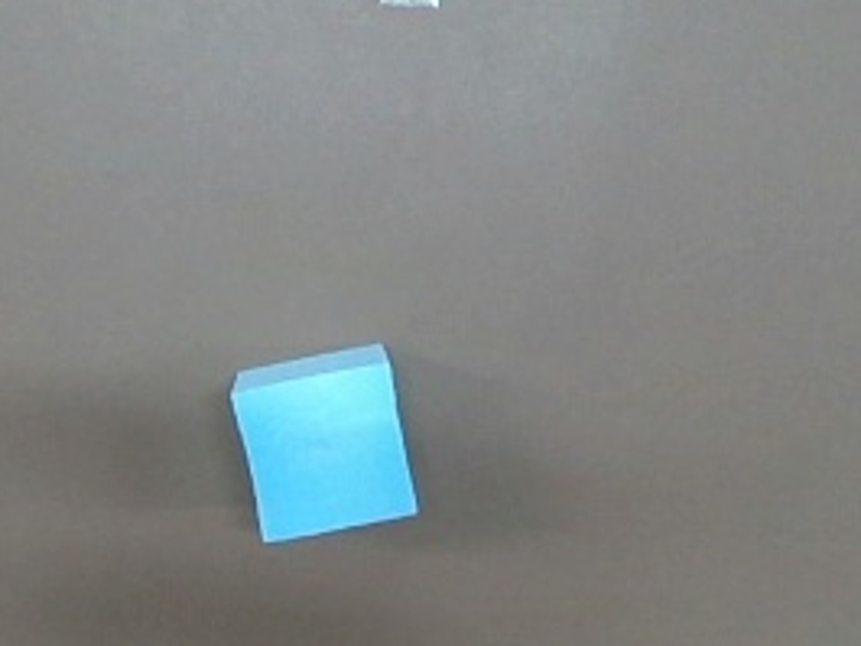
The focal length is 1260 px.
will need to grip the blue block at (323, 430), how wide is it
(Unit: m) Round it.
0.06 metres.
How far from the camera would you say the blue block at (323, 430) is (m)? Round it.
0.48 metres.
